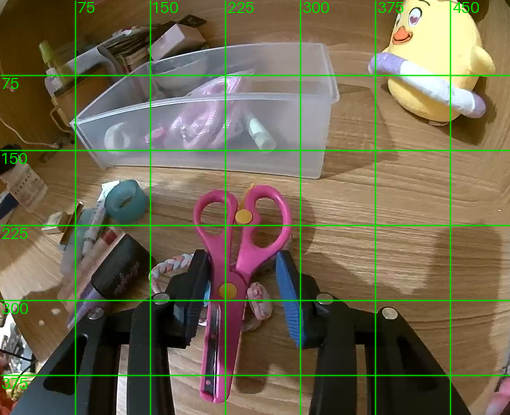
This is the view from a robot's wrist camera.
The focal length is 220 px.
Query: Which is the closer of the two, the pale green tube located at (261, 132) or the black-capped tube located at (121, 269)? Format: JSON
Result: {"value": "black-capped tube"}
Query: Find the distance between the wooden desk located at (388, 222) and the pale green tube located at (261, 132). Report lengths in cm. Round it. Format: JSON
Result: {"value_cm": 11}
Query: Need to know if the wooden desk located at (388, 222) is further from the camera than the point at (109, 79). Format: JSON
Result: {"value": false}
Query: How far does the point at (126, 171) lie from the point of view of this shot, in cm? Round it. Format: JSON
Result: {"value_cm": 22}
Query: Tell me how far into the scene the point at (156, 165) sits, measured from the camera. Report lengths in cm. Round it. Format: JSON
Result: {"value_cm": 21}
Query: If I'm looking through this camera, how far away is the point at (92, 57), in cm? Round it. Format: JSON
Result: {"value_cm": 21}
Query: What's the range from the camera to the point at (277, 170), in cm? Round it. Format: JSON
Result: {"value_cm": 18}
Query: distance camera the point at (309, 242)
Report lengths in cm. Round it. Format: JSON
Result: {"value_cm": 14}
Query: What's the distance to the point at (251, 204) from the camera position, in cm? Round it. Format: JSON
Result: {"value_cm": 14}
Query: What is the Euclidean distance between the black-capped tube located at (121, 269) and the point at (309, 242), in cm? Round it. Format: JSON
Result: {"value_cm": 12}
